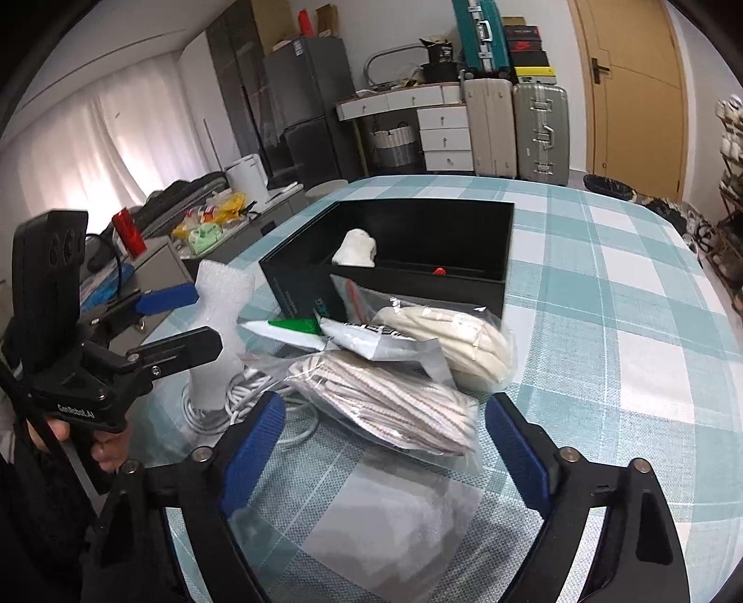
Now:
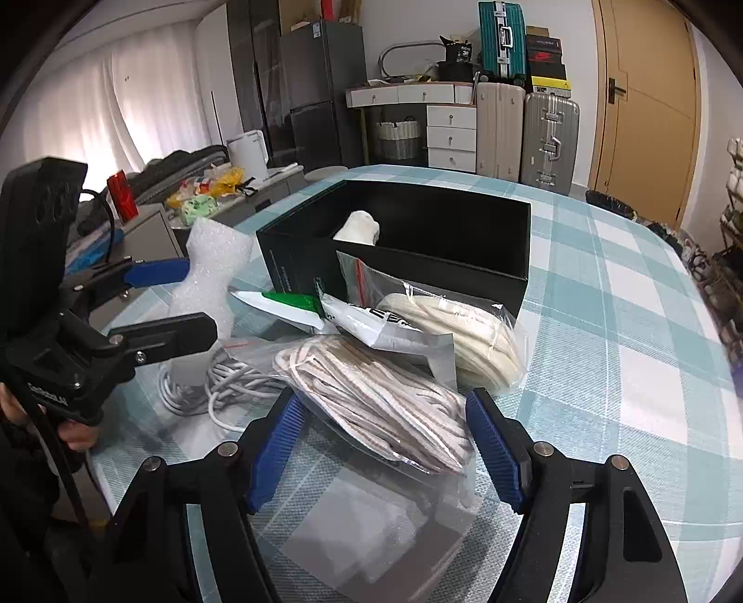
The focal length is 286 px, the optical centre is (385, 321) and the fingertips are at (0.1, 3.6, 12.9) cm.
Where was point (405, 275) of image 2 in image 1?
[394, 290]
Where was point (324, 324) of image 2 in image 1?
[326, 345]
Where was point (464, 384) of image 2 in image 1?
[461, 383]
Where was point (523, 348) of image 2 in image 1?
[510, 345]
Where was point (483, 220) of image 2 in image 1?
[471, 226]
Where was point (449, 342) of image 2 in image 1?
[436, 346]
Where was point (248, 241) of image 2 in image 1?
[250, 278]
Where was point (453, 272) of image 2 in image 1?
[436, 283]
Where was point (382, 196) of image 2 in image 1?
[374, 213]
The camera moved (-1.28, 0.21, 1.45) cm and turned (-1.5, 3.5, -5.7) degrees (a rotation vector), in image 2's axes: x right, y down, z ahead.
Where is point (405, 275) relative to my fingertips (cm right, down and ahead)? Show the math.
In image 1: (394, 290)
Lens distortion: small
Without the rotation = (394, 290) rotated by (1.5, -3.5, 5.7) degrees = (380, 283)
Disparity in x = 380 − 405 = -25 px
Pixels from centre = 380 − 385 = -5 px
Depth = (focal length × move right − pixels from centre × move ahead) / disparity = (286 × (-1.28) − (-5) × 1.45) / (-25) = (-366.08 − (-7.25)) / (-25) = -358.83 / (-25) = 14.4 cm
Right of the camera = (x − centre x) × depth / focal length = (405 − 385) × 14.4 / 286 = 1.0 cm
Down from the camera = (y − centre y) × depth / focal length = (275 − 321) × 14.4 / 286 = -2.3 cm
From the fingertips = (right, down, depth) − fingertips = (1.0, -2.3, 14.4) − (0.1, 3.6, 12.9) = (0.9, -5.9, 1.5) cm
Between the fingers? no
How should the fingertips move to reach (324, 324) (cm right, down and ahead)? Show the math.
In image 1: (326, 345)
Lens distortion: small
Without the rotation = (326, 345) rotated by (1.5, -3.5, 5.7) degrees = (306, 331)
Disparity in x = 306 − 324 = -18 px
Pixels from centre = 306 − 385 = -79 px
Depth = (focal length × move right − pixels from centre × move ahead) / disparity = (286 × (-1.28) − (-79) × 1.45) / (-18) = (-366.08 − (-114.55)) / (-18) = -251.53 / (-18) = 14.0 cm
Right of the camera = (x − centre x) × depth / focal length = (324 − 385) × 14.0 / 286 = -3.0 cm
Down from the camera = (y − centre y) × depth / focal length = (324 − 321) × 14.0 / 286 = 0.1 cm
From the fingertips = (right, down, depth) − fingertips = (-3.0, 0.1, 14.0) − (0.1, 3.6, 12.9) = (-3.1, -3.5, 1.1) cm
Between the fingers? no
